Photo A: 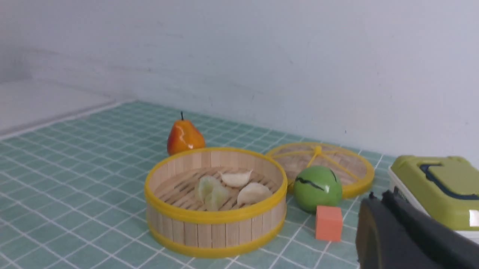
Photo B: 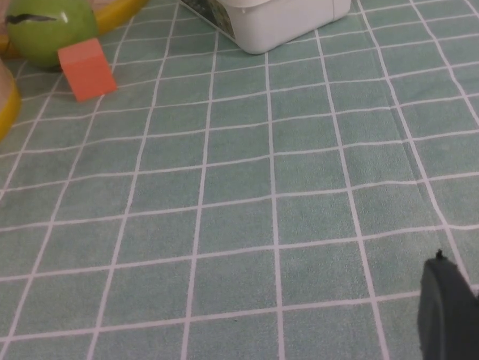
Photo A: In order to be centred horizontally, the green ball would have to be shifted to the left.
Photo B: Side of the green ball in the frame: left.
